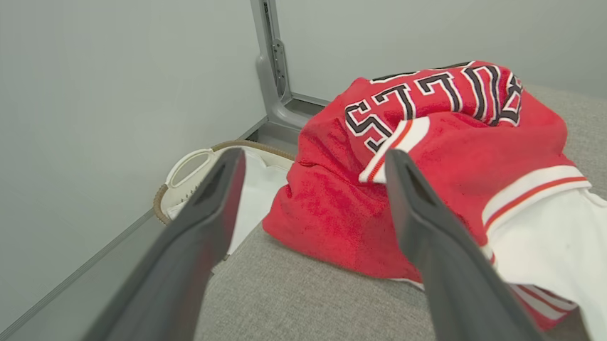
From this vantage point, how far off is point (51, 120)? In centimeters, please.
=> 50.0 cm or so.
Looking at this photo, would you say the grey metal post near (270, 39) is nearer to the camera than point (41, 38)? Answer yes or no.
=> No
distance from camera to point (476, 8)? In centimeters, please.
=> Depth: 60.5 cm.
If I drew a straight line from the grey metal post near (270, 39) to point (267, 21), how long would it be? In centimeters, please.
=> approx 4.5 cm
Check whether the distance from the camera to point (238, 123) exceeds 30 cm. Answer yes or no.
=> Yes
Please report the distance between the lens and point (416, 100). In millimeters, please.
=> That's 227 mm.
